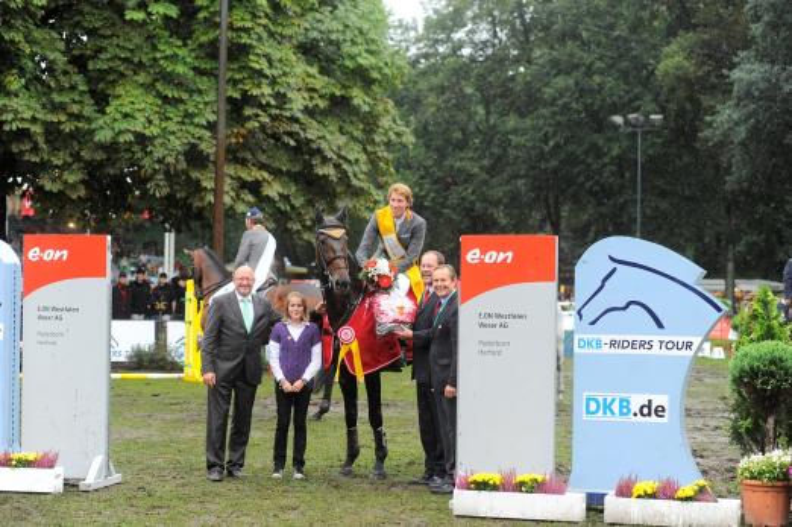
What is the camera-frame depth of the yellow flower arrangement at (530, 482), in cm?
1034.4
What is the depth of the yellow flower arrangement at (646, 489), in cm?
1014.1
